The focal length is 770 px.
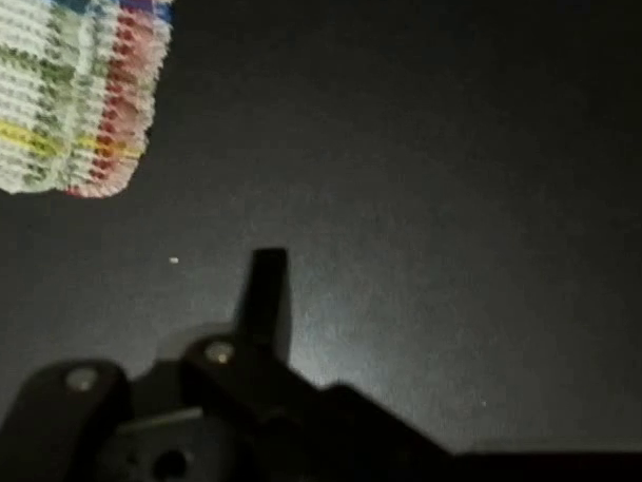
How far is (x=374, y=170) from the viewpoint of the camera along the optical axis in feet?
1.009

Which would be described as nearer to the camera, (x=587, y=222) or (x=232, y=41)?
(x=232, y=41)

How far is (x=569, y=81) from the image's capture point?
0.933ft

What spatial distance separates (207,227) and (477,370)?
0.141m

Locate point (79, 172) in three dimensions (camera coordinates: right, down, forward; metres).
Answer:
(-0.096, -0.027, 0.312)

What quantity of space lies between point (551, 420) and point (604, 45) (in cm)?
18.6

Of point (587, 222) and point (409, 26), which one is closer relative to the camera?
point (409, 26)

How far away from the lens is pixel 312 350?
35.7 centimetres

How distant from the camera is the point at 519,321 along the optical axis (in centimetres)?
34.3

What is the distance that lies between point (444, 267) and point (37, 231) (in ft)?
0.564

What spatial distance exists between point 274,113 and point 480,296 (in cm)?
12.1

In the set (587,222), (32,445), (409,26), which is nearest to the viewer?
(32,445)

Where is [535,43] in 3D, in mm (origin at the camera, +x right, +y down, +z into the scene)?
(79, -72, 278)

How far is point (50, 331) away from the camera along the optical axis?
1.171ft

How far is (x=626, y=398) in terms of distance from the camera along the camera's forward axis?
364 millimetres

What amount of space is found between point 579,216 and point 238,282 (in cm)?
14.7

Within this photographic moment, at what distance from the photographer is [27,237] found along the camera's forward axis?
33.1 centimetres

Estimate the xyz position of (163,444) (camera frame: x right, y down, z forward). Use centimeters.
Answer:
(-2.3, 3.0, 11.6)

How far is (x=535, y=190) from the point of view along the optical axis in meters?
0.308

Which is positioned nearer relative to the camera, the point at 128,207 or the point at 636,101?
the point at 636,101

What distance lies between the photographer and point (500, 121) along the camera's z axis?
294mm

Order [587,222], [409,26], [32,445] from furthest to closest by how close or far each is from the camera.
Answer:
[587,222]
[409,26]
[32,445]

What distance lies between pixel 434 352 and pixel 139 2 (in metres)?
0.196
